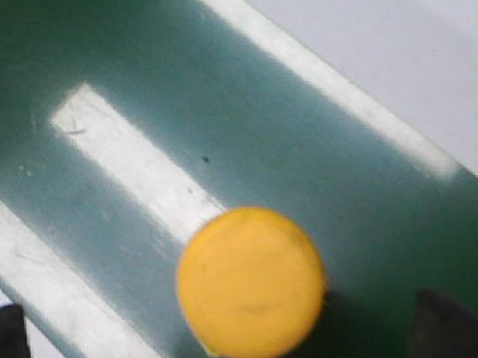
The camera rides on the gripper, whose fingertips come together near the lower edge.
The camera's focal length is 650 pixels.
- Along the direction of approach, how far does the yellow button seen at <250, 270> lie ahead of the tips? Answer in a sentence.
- Along where the gripper points, the separation between its tips and the yellow button seen at <250, 270> is 4.1 cm.
